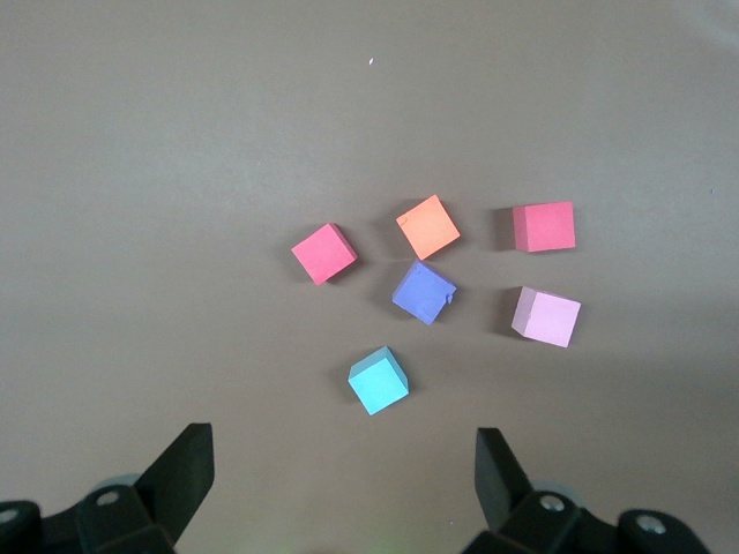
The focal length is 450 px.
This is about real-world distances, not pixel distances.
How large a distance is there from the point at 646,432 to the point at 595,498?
0.412 feet

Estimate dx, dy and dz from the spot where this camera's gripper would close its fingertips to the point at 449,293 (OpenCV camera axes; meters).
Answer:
(0.110, -0.047, 0.417)

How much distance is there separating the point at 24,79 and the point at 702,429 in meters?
1.09

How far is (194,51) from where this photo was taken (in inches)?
24.04

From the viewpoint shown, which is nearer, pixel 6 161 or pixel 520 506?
pixel 520 506

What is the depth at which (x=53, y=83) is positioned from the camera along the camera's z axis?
0.62 meters

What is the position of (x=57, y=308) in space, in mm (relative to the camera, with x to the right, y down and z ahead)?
(-472, 40, 662)

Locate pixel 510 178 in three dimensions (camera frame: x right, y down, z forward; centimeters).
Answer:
(19.2, -14.4, 62.1)

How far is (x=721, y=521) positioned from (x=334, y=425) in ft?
1.96

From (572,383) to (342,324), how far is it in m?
0.35

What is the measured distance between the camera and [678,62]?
1.955ft

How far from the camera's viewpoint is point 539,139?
613mm

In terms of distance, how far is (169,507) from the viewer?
120 millimetres

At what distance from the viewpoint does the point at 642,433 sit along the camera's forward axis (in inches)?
25.88

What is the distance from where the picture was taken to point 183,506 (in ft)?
0.43

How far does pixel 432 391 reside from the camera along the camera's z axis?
2.170ft

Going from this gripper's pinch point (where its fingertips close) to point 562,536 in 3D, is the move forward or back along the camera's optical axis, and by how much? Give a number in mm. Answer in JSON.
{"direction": "back", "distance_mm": 71}

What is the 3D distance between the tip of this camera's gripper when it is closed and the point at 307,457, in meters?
0.56

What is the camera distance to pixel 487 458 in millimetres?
135

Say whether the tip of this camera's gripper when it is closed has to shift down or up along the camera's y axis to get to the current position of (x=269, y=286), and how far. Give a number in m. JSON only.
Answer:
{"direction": "up", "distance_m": 0.055}

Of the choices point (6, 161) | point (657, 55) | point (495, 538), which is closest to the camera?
point (495, 538)

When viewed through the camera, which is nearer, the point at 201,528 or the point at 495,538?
the point at 495,538

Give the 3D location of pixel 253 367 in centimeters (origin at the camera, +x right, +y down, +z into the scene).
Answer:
(-17.8, 12.7, 66.4)

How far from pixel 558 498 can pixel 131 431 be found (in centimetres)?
73.3

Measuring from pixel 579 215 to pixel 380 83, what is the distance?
1.085 feet

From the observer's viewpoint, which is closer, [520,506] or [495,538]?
[495,538]

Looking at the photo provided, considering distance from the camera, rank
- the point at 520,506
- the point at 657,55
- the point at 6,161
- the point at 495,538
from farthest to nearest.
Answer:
the point at 6,161, the point at 657,55, the point at 520,506, the point at 495,538
